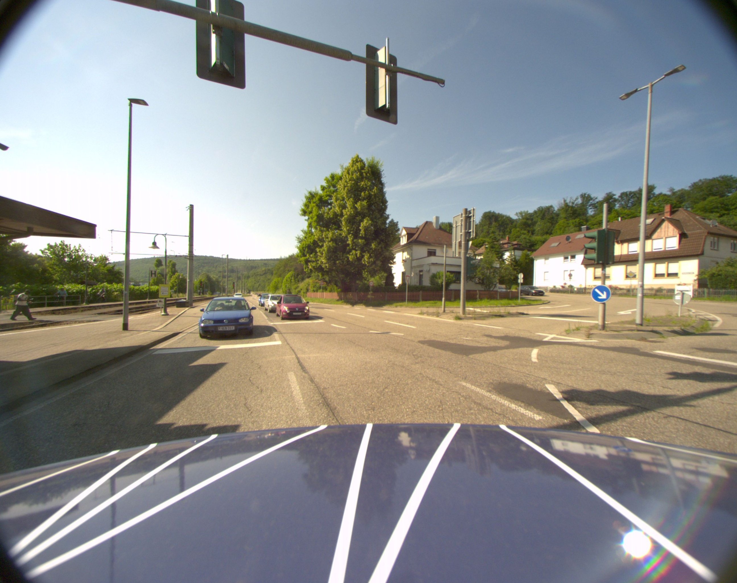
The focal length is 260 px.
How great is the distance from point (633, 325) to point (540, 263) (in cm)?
4152

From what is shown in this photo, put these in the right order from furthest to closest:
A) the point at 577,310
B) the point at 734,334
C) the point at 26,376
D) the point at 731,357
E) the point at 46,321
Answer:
1. the point at 577,310
2. the point at 46,321
3. the point at 734,334
4. the point at 731,357
5. the point at 26,376

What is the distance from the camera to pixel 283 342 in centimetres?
866

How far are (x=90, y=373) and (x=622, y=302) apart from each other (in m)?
38.7

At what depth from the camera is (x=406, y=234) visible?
38774 millimetres

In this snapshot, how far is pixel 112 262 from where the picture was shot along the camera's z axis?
5485 cm

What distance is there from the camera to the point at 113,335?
988cm

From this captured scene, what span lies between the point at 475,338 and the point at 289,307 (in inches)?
401

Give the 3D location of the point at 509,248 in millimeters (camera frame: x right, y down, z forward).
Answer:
(35782, -11764, 66391)

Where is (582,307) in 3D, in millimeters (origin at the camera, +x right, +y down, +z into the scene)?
(18164, 1143, 22118)

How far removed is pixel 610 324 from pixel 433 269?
19.1 meters

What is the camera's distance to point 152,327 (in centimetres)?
1212

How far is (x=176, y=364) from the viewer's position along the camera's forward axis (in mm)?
6288

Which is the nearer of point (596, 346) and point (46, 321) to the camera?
point (596, 346)

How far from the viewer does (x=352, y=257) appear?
26.3 m

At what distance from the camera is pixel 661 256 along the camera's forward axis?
104 ft

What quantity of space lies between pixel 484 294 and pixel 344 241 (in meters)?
15.9

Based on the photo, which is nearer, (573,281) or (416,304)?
(416,304)

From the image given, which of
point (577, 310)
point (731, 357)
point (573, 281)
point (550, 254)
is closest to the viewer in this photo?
point (731, 357)

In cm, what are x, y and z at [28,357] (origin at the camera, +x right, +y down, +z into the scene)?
(-870, 160, 659)

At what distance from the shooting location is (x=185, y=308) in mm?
24960

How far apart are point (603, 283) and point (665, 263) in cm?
682

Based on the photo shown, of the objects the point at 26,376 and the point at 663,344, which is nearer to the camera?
the point at 26,376
